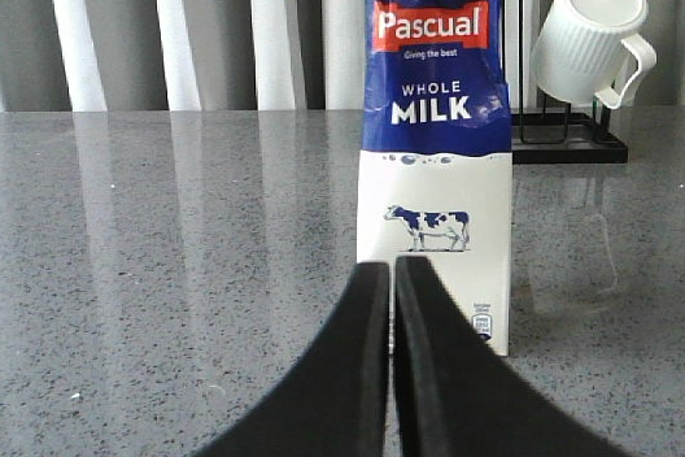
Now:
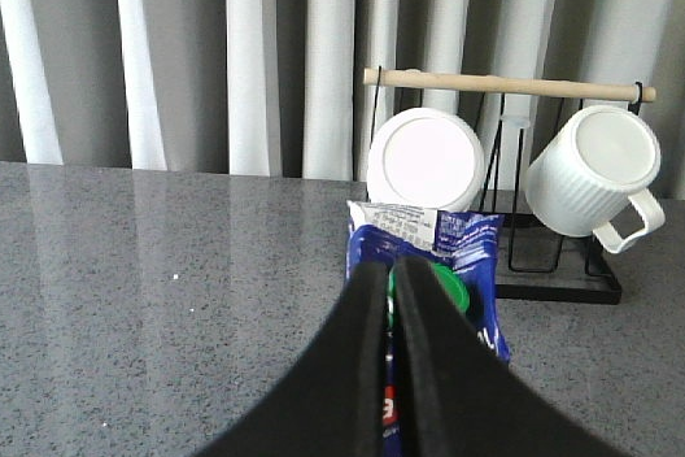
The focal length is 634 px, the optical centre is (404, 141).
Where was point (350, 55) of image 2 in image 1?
out of view
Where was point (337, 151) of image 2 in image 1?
[356, 79]
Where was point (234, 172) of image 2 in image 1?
[262, 107]
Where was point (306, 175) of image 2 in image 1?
[329, 107]
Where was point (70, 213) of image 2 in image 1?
[118, 135]
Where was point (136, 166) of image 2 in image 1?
[173, 108]
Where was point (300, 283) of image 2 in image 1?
[330, 163]
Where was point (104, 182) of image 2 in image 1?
[145, 118]
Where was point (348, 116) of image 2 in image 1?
[364, 42]
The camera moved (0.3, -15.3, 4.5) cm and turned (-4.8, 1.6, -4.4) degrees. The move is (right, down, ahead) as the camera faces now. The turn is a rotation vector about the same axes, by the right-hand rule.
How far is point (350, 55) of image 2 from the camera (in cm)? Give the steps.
In image 1: out of view, so can't triangulate
Depth ≈ 65.3 cm
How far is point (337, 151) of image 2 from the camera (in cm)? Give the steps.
In image 1: (356, 79)
Lens distortion: small
With the camera's turn undone = (356, 79) rotated by (4.8, -1.6, 4.4) degrees = (345, 20)
Shift in y = 20 - 151 = -131 px
Pixels from centre = 20 - 141 = -121 px
Depth = (focal length · move down - pixels from centre · move ahead) / shift = (634 · (-15.3) - (-121) · 4.5) / (-131) = (-9700.2 - (-544.5)) / (-131) = -9155.7 / (-131) = 69.9 cm
